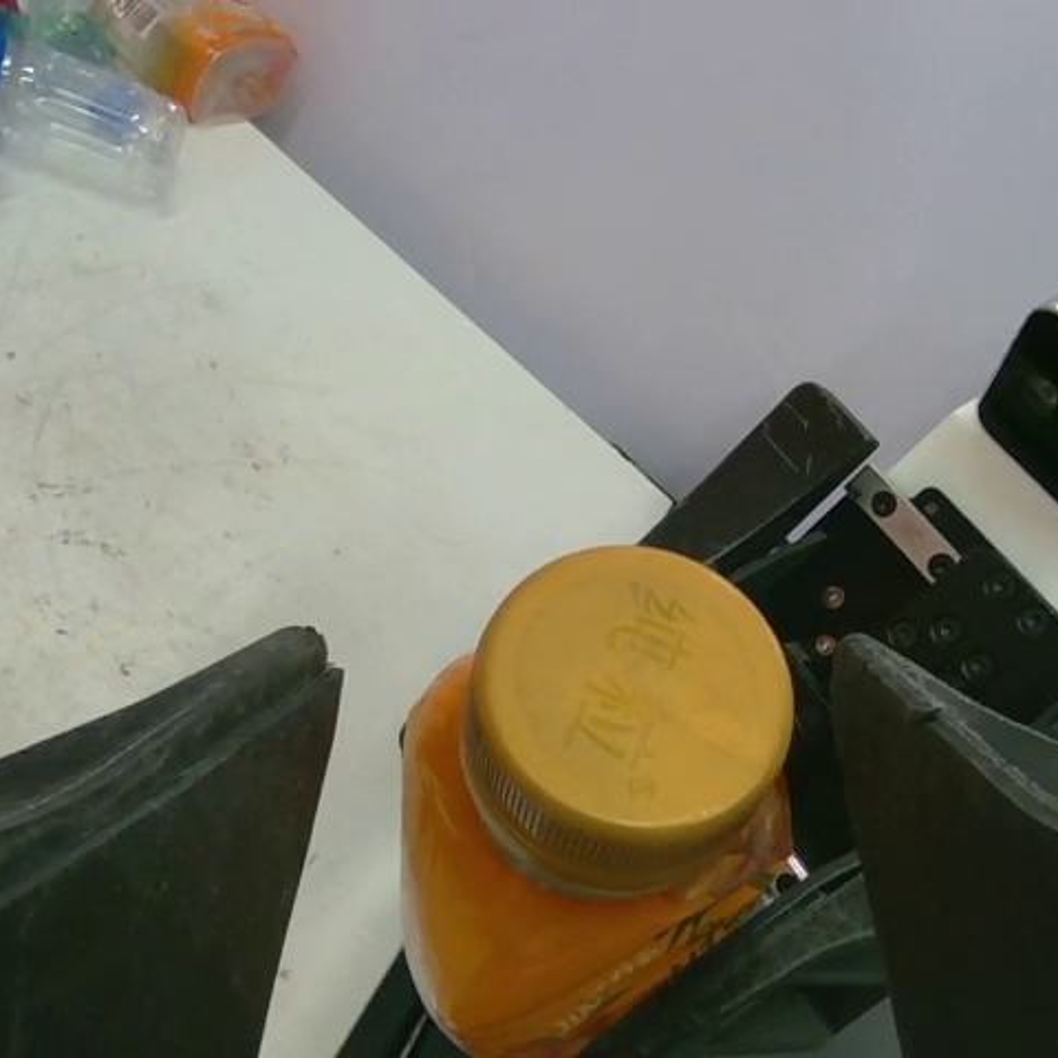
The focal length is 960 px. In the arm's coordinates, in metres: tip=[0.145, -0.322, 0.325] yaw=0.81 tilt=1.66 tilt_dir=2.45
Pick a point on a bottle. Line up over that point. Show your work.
Bottle: pixel (598, 737)
Spot straight below the gripper: below the picture
Gap right in the picture ~ -0.012 m
Gap up in the picture ~ -0.034 m (measured parallel to the ground, though from here the point appears above the landing spot)
Picture right, in the arm's axes = (cos(yaw), sin(yaw)) = (cos(0.81), sin(0.81)) = (0.689, 0.724)
Picture up, in the arm's axes = (-sin(yaw), cos(yaw)) = (-0.724, 0.689)
Move = gap right * picture right + gap up * picture up = -0.012 * (0.689, 0.724) + (-0.034) * (-0.724, 0.689) = (0.016, -0.032) m
New position = tip + move = (0.145, -0.322) + (0.016, -0.032) = (0.161, -0.354) m
Length of the move = sqrt(0.016**2 + (-0.032)**2) = 0.036 m
Already lined up (within 0.02 m)? 0.036 >= 0.02, so no
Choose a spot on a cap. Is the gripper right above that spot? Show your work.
Cap: pixel (631, 677)
Spot straight below the gripper: below the picture
Gap right in the picture ~ -0.009 m
Gap up in the picture ~ -0.027 m (measured parallel to the ground, though from here the point appears above the landing spot)
Picture right, in the arm's axes = (cos(yaw), sin(yaw)) = (cos(0.81), sin(0.81)) = (0.689, 0.724)
Picture up, in the arm's axes = (-sin(yaw), cos(yaw)) = (-0.724, 0.689)
Move = gap right * picture right + gap up * picture up = -0.009 * (0.689, 0.724) + (-0.027) * (-0.724, 0.689) = (0.013, -0.025) m
New position = tip + move = (0.145, -0.322) + (0.013, -0.025) = (0.158, -0.347) m
Length of the move = sqrt(0.013**2 + (-0.025)**2) = 0.028 m
Lined up (within 0.02 m)? 0.028 >= 0.02, so no
